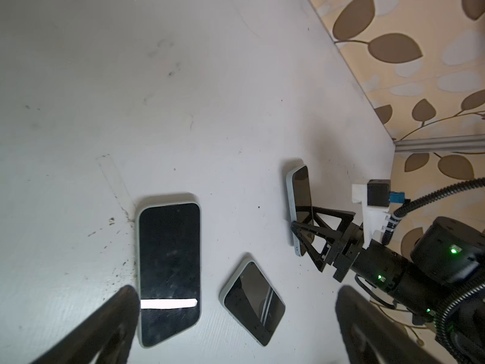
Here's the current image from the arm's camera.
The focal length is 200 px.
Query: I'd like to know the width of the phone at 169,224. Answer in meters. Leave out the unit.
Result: 0.073
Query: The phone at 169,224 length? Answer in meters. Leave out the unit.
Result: 0.147
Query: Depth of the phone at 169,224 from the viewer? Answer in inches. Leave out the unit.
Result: 9.0
